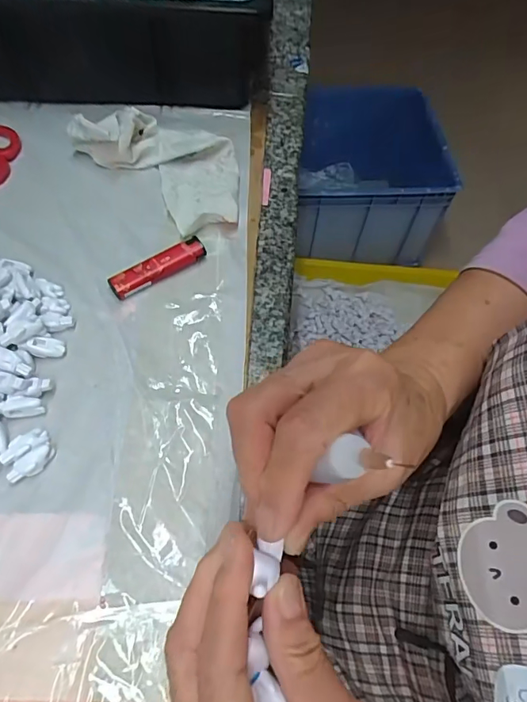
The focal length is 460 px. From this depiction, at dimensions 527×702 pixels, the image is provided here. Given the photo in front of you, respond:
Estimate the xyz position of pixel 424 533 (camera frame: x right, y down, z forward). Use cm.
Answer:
(10.9, 12.5, 30.7)

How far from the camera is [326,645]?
0.998 feet

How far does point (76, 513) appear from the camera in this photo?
254 mm

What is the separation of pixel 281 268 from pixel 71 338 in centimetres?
16.8

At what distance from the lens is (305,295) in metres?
1.307

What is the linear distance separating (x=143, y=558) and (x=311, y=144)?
4.687ft

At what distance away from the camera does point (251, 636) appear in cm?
17.5

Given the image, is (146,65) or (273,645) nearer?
(273,645)

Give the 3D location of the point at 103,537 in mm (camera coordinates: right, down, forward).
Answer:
(-89, 104, 248)

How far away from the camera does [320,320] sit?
1238 mm

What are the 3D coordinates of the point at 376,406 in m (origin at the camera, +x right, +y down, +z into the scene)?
(0.045, 0.022, 0.182)

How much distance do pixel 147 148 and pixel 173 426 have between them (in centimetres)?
25.9

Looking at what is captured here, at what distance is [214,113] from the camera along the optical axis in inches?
18.62

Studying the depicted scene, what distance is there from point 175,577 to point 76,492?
0.076 metres

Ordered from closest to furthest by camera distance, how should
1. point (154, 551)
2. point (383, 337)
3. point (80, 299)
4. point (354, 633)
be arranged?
point (154, 551)
point (354, 633)
point (80, 299)
point (383, 337)

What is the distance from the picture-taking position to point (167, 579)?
0.785 ft

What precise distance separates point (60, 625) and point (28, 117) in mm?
456

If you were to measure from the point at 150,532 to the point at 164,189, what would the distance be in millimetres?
280

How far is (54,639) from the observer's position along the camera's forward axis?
0.720 feet

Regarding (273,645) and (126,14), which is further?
(126,14)

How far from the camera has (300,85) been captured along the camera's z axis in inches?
20.54

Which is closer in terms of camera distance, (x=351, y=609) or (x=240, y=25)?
(x=351, y=609)

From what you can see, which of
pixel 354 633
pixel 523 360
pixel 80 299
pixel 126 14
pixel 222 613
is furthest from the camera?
pixel 126 14
